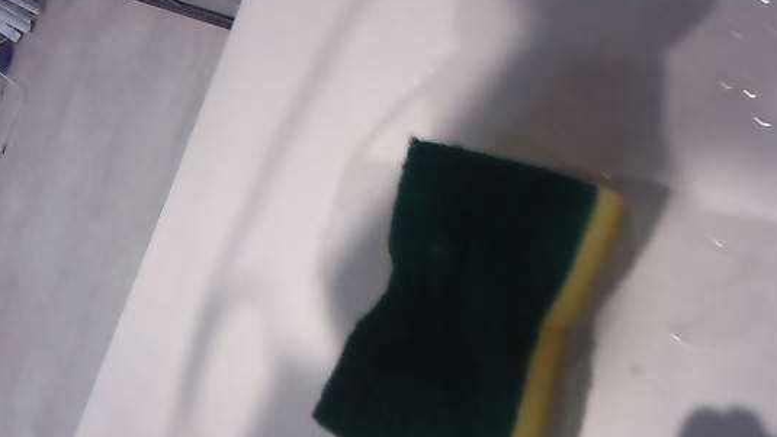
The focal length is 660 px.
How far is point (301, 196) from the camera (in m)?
0.295
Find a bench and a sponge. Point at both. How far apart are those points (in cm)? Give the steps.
Bench: pixel (209, 373), depth ≈ 31.6 cm
Sponge: pixel (466, 324), depth ≈ 20.1 cm
Offset across the image ≈ 11.9 cm
Depth offset = 31.6 − 20.1 = 11.5 cm
Total distance = √(offset across the image² + depth offset²) = √(11.9² + 11.5²) = 16.5 cm
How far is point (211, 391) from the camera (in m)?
0.314
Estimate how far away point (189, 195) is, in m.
0.351
